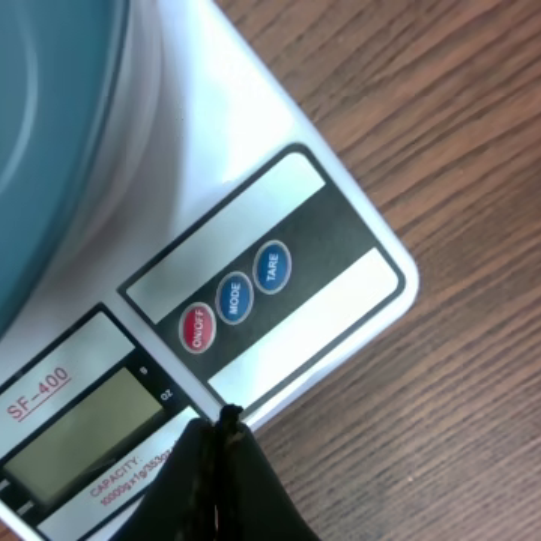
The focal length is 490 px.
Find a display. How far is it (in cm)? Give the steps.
Pixel: (66, 456)
Edge pixels: (64, 414), (107, 466)
Size in pixels = √((107 - 64)² + (466 - 414)²) = 67 px
Actual size ≈ 2.2 cm
Distance from the camera = focal length × actual size / size in pixels = 490 × 2.2 / 67 = 16.1 cm
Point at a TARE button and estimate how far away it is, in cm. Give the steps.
Pixel: (274, 260)
Edge pixels: (272, 241), (272, 293)
Size in pixels = 293 - 241 = 52 px
Actual size ≈ 1.6 cm
Distance from the camera = focal length × actual size / size in pixels = 490 × 1.6 / 52 = 15.1 cm
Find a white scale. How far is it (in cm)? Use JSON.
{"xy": [238, 277], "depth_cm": 14.3}
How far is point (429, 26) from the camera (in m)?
0.15
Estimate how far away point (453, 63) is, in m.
0.15
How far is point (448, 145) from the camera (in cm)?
15.7
